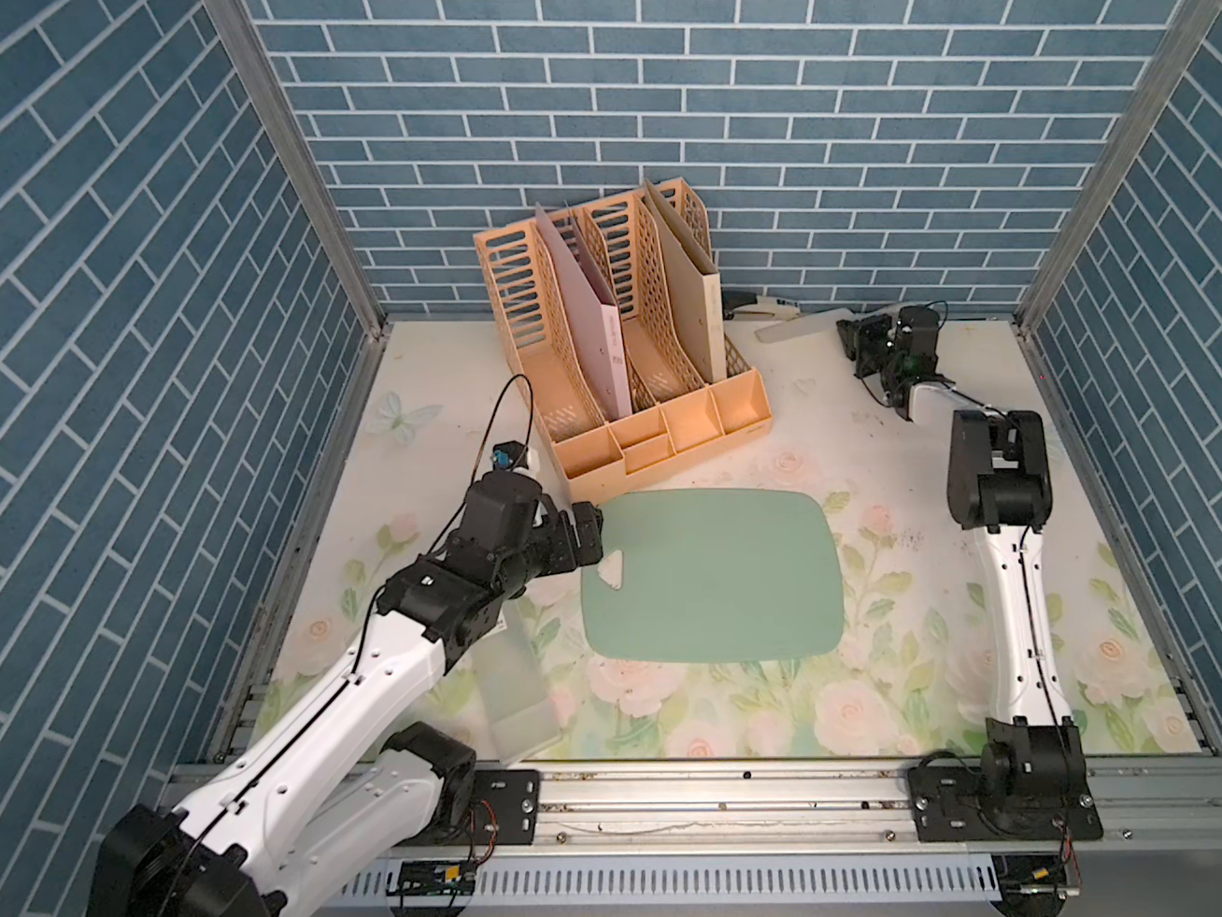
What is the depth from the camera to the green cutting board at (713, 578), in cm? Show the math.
Edge pixels: (713, 489), (713, 666)
True size ≈ 24.8 cm
Apparent size = 666 - 489 = 177 px
Focal length ≈ 690 px
Distance = focal length · true size / apparent size = 690 · 24.8 / 177 = 96.7 cm
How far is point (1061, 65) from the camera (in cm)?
92.8
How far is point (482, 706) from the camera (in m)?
0.81
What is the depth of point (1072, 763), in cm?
66.2
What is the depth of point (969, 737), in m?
0.81
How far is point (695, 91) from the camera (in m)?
0.95
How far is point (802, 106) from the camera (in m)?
0.96
